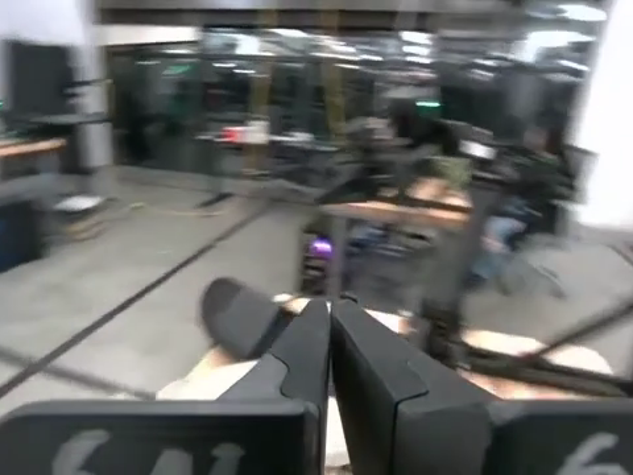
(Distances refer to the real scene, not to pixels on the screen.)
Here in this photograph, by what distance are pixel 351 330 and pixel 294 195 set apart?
17.410ft

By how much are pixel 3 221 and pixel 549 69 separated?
4795 mm

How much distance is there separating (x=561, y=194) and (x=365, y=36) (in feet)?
9.802

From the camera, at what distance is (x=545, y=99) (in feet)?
13.907

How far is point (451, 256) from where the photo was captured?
87.6cm

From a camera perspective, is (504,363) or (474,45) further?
(474,45)

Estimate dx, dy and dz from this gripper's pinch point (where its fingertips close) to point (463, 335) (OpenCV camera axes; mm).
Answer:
(310, 190, 823)

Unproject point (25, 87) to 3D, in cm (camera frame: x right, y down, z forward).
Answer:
(-246.9, -127.1, 344.3)

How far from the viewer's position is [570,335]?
856 mm

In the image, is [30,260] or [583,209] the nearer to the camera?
[30,260]

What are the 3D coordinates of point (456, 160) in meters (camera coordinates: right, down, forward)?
(0.219, -0.121, 0.690)

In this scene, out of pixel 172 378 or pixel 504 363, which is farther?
pixel 172 378

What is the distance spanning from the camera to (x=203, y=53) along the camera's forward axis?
15.818ft

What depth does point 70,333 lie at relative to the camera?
7.536ft

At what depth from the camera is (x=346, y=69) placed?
4.509 m

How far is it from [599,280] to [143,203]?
441.1 centimetres

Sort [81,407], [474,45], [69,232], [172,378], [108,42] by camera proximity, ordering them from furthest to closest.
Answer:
[108,42] → [474,45] → [69,232] → [172,378] → [81,407]

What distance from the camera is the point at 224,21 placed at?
4664 mm

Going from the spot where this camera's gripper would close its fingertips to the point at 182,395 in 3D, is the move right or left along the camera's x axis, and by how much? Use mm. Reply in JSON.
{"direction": "left", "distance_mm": 159}

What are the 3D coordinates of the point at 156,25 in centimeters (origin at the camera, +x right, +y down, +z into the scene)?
(-185.9, -245.1, 482.5)

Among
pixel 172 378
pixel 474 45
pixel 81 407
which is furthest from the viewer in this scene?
pixel 474 45

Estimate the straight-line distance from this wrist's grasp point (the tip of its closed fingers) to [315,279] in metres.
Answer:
2.735

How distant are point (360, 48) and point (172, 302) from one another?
10.604ft

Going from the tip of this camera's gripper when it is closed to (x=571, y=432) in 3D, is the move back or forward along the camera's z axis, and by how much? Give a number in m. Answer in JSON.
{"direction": "back", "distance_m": 0.073}

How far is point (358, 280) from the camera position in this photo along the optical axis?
281.3 centimetres

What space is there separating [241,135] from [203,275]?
2.140 meters

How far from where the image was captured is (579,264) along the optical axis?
396.9cm
